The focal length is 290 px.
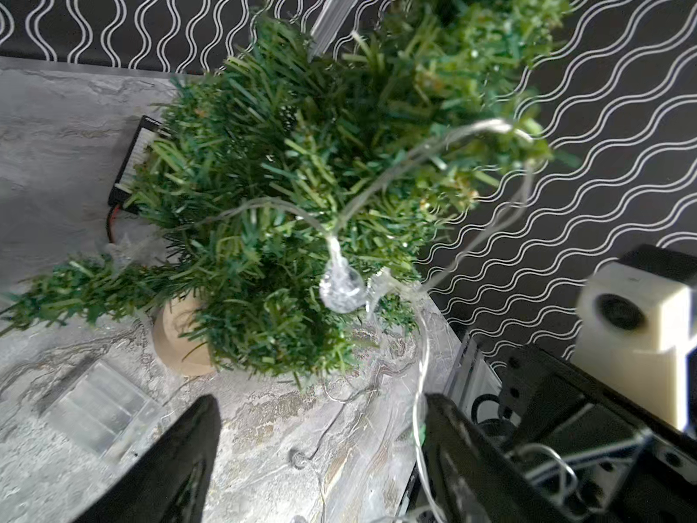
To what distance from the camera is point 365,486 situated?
15.62 inches

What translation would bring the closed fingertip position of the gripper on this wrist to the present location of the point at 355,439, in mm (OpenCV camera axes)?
(15, 182, 319)

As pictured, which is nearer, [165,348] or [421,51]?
[421,51]

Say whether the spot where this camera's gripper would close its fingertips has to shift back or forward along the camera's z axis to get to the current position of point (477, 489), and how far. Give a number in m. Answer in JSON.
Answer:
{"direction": "back", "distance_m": 0.026}

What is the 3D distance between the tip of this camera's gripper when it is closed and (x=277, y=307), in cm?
4.7

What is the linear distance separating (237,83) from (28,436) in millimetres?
303

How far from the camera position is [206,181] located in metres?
0.151

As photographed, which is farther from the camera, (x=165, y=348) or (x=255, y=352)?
(x=165, y=348)

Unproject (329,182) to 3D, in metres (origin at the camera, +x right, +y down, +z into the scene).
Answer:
(-0.008, -0.029, 0.113)

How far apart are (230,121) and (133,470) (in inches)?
5.65

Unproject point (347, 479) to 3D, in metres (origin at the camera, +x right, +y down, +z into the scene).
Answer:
(-0.004, 0.257, 0.383)

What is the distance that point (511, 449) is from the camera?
0.606 feet

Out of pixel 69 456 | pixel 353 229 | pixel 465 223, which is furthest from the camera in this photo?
pixel 465 223

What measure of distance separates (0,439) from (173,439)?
0.274 metres

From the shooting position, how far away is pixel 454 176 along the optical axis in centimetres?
9.3

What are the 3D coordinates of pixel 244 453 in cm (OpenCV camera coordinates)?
(-11.5, 19.3, 31.7)

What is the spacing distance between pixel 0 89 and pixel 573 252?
2.824 ft

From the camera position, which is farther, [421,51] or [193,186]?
[193,186]

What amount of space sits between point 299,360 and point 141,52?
0.577m

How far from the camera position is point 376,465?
42.0 centimetres

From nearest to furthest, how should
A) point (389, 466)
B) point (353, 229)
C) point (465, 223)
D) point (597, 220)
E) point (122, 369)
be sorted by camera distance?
point (353, 229), point (122, 369), point (389, 466), point (597, 220), point (465, 223)

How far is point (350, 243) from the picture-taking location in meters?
0.128

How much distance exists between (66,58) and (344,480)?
668mm

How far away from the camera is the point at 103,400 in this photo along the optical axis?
24.4cm

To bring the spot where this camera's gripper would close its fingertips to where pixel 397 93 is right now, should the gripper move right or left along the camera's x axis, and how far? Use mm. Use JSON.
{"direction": "right", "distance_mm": 23}

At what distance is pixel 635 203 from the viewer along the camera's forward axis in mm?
498

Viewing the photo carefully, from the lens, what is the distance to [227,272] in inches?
5.32
